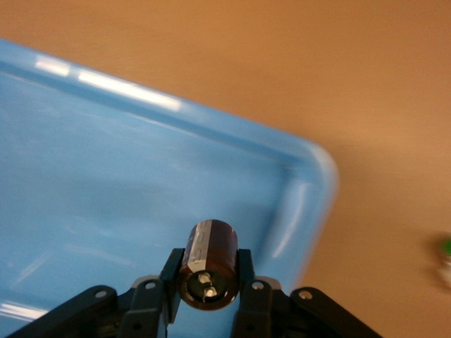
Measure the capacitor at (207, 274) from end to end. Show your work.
Real size ≈ 4.9 cm
Opposite edges: (205, 220), (209, 310)
Apparent size = √((209 - 205)² + (310 - 220)²) = 90 px
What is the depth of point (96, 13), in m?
0.206
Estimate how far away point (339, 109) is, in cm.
22.9
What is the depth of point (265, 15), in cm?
21.2
